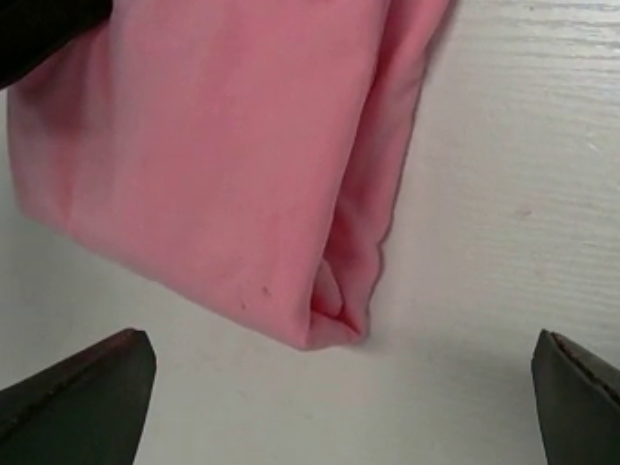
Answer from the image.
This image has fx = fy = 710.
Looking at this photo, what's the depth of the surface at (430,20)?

Roughly 25.0 cm.

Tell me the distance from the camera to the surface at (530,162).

Roughly 23.9 cm.

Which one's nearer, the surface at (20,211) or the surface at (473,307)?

The surface at (473,307).

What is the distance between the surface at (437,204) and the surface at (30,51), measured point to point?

Roughly 18.4 cm.

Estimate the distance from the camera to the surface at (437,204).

Roughly 26.1 cm.

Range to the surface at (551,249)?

Roughly 23.7 cm.

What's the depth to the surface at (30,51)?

Roughly 31.2 cm.

